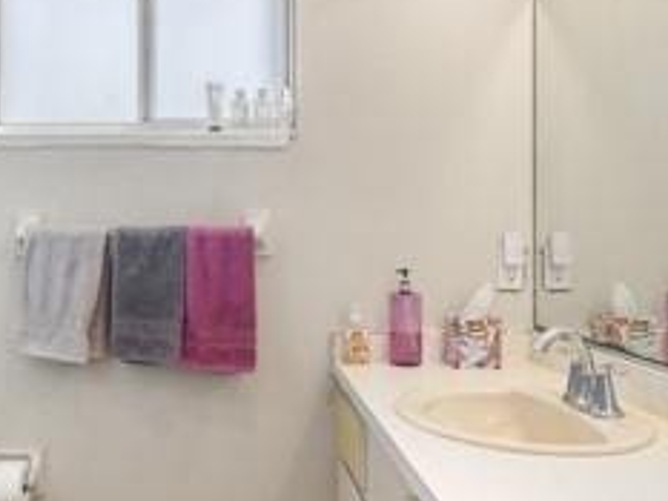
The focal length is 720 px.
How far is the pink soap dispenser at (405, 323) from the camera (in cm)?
199.3
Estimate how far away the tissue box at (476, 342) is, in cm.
194.7
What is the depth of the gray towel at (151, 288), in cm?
198.2
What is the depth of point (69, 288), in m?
2.008
